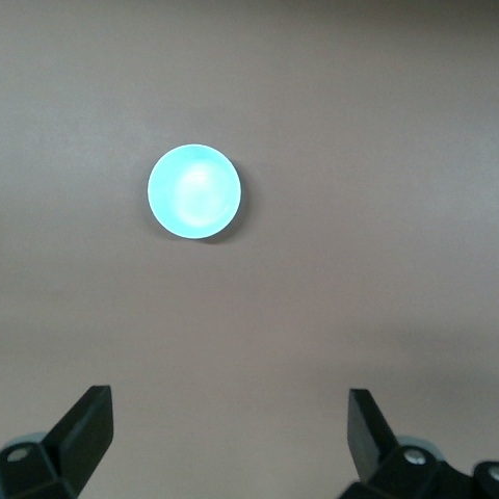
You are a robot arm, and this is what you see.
Prompt: How far left or right of the fingertips is the blue bowl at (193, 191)? Tell me briefly.
Response: Estimate: 7.8 centimetres left.

Prompt: What vertical jog, in the gripper's own frame, puts the fingertips in line with the blue bowl? Tell me briefly.
Response: You need 9.5 centimetres up.

Prompt: how far in front of the tool tip is the blue bowl, along the approach
Tell me briefly.
Response: Looks like 41.0 centimetres.

